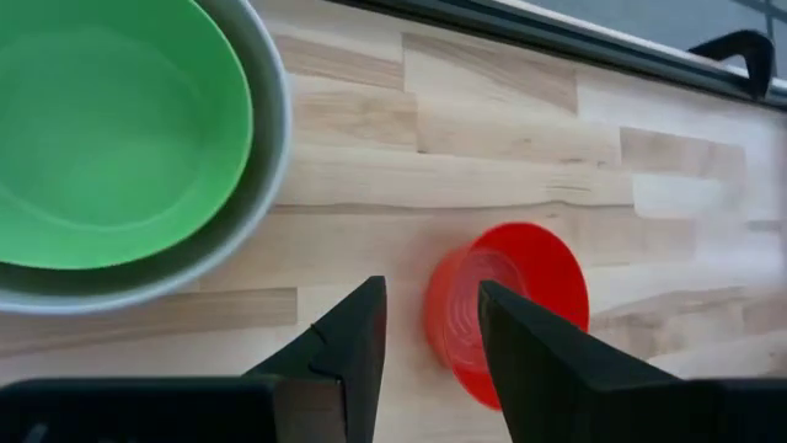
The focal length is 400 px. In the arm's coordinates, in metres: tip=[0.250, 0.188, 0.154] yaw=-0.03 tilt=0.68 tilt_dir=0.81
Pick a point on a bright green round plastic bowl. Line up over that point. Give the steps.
Bright green round plastic bowl: at (117, 123)
Spot straight below the gripper: (294, 288)
Error right in the picture: about -0.095 m
Error up in the picture: about 0.081 m
Picture right, in the arm's axes = (cos(yaw), sin(yaw)) = (cos(-0.03), sin(-0.03)) = (1.000, -0.030)
Picture up, in the arm's axes = (-sin(yaw), cos(yaw)) = (0.030, 1.000)
Move = error right * picture right + error up * picture up = -0.095 * (1.000, -0.030) + 0.081 * (0.030, 1.000) = (-0.093, 0.084) m
Target = tip + move = (0.250, 0.188) + (-0.093, 0.084) = (0.157, 0.272) m
Length of the move = sqrt((-0.093)^2 + 0.084^2) = 0.125 m
Lined up already (within 0.02 m)? 0.125 >= 0.02, so no
